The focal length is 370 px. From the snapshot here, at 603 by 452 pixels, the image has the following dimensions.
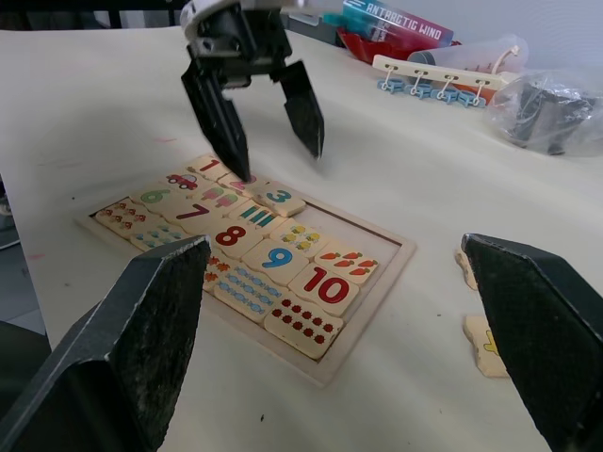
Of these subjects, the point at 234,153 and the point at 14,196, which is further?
the point at 14,196

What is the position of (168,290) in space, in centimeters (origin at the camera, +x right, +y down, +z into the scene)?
(-2.7, 1.4, 7.4)

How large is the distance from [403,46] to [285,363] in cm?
62.6

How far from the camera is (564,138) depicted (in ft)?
1.28

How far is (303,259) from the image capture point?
9.09 inches

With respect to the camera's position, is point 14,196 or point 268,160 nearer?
point 14,196

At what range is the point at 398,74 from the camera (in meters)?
0.53

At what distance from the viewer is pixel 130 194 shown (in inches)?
10.83

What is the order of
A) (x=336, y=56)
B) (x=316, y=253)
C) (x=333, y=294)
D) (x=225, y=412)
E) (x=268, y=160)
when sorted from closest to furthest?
(x=225, y=412), (x=333, y=294), (x=316, y=253), (x=268, y=160), (x=336, y=56)

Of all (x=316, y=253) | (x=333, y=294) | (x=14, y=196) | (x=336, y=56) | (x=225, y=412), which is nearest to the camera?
(x=225, y=412)

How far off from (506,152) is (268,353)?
35.3 centimetres

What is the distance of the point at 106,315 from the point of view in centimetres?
6.1

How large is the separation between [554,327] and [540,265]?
12mm

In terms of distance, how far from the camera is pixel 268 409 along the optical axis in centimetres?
15.9

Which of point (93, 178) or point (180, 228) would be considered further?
point (93, 178)

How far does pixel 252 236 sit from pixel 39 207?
155 millimetres

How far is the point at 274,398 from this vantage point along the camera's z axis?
162mm

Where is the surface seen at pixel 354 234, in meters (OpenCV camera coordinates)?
(0.038, 0.009, 0.259)

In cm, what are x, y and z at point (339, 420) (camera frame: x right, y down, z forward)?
(1.7, 8.6, 15.7)

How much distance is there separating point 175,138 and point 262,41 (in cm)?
15.6

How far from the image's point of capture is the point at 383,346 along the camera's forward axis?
0.19 metres

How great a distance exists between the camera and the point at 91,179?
28.9cm
